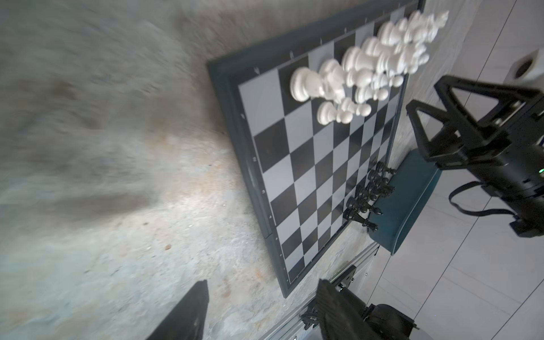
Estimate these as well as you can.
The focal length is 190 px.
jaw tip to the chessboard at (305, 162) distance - 10.1 centimetres
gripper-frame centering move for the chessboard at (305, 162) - right: 3.8 centimetres, then up: 2.8 centimetres
